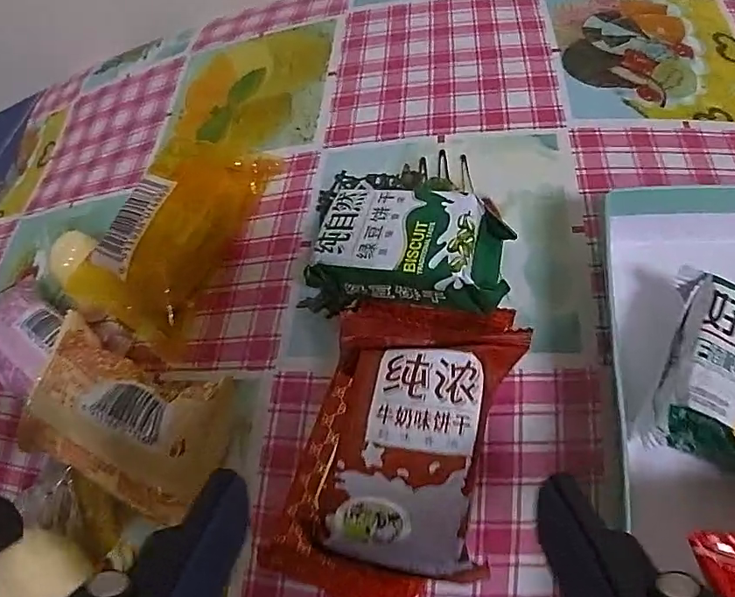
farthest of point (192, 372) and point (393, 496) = point (192, 372)
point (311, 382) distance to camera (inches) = 7.9
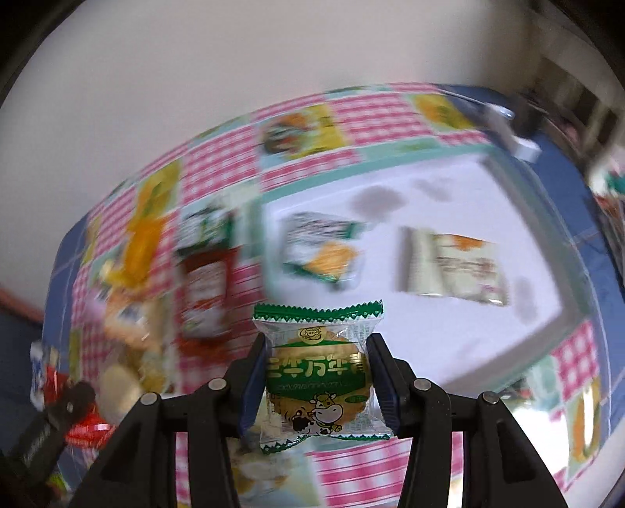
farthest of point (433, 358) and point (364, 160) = point (364, 160)
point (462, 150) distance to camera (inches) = 8.4
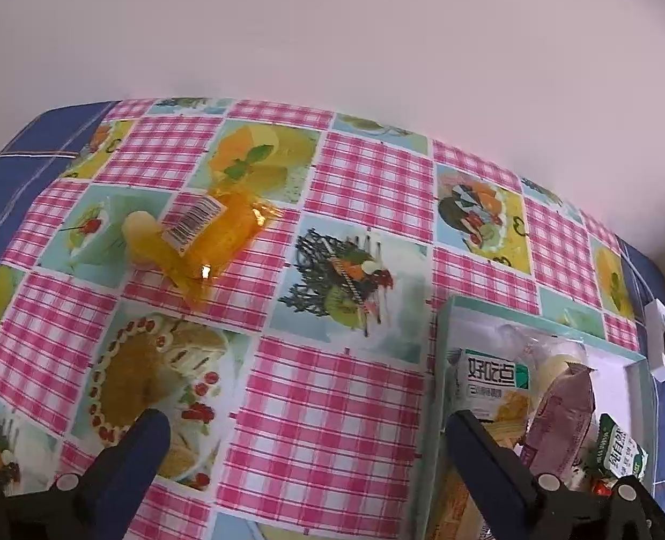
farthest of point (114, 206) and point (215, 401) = point (114, 206)
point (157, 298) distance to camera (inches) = 8.9
